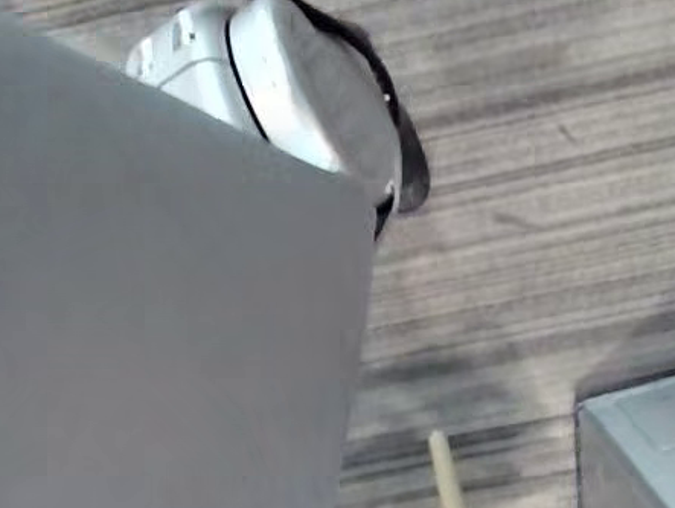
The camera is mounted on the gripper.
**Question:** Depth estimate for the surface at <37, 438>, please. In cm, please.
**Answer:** 6.9 cm.

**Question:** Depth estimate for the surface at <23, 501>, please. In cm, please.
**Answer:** 6.9 cm.

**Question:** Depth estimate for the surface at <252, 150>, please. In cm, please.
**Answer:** 12.3 cm.

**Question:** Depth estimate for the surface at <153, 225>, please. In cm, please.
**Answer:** 9.5 cm.

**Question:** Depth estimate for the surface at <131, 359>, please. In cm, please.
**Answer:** 8.6 cm.

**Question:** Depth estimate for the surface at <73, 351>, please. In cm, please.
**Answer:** 7.5 cm.

